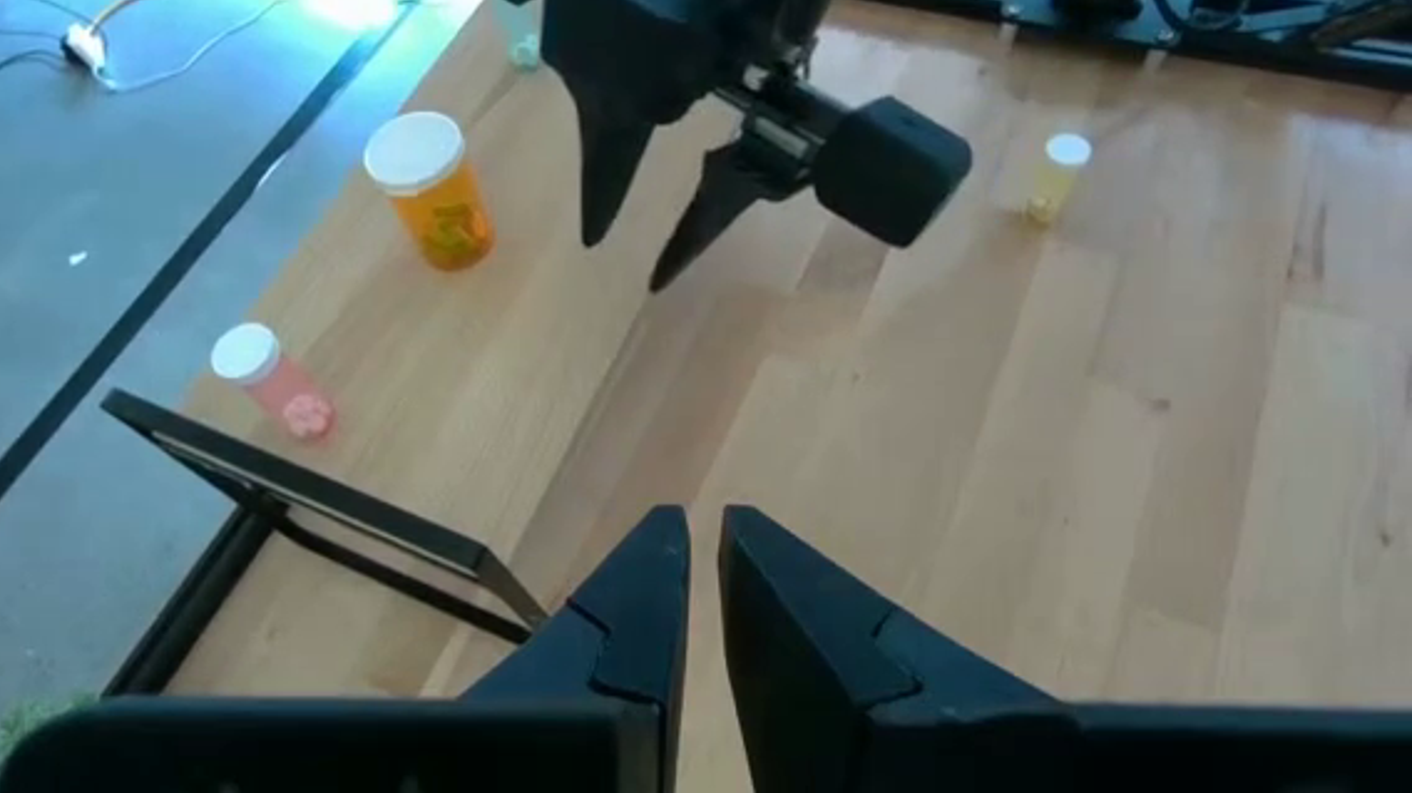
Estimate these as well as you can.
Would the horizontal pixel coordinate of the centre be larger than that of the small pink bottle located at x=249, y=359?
Yes.
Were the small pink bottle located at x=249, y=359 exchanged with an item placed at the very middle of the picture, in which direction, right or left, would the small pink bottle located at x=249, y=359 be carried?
Right.
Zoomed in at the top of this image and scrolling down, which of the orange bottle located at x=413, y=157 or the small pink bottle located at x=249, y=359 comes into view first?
The orange bottle.
